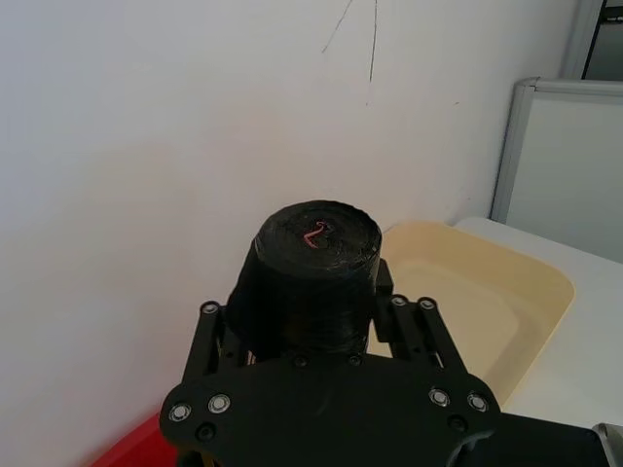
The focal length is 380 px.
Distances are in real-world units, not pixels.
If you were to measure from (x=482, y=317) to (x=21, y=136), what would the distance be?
1.824ft

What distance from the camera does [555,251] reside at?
2.362 ft

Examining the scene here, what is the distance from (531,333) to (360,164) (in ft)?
1.06

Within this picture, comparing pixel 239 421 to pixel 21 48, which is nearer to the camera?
pixel 239 421

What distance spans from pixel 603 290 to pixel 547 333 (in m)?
0.23

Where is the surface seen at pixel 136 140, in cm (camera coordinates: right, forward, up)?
(-13.6, 29.8, 7.4)

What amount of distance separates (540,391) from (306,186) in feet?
1.24

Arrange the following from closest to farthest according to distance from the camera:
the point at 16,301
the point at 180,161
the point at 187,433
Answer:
the point at 187,433 → the point at 16,301 → the point at 180,161

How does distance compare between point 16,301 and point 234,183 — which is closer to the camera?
point 16,301

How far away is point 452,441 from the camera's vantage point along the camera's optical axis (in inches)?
3.92

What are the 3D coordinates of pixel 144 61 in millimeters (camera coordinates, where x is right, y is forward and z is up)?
(-120, 274, 125)

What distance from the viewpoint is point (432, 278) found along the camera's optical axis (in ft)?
2.00

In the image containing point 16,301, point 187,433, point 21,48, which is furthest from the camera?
point 16,301

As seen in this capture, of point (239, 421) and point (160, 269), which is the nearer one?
point (239, 421)

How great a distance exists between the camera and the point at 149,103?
29.1cm

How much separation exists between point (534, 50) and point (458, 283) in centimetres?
57.7

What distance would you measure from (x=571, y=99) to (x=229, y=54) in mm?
714

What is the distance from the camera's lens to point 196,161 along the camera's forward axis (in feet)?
1.13

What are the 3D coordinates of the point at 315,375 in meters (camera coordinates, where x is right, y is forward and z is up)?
(0.002, 0.120, -0.044)

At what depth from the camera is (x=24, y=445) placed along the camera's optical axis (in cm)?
31.5

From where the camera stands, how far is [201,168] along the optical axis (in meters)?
0.35

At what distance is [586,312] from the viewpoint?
0.57 metres

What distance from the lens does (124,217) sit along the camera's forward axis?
314 millimetres
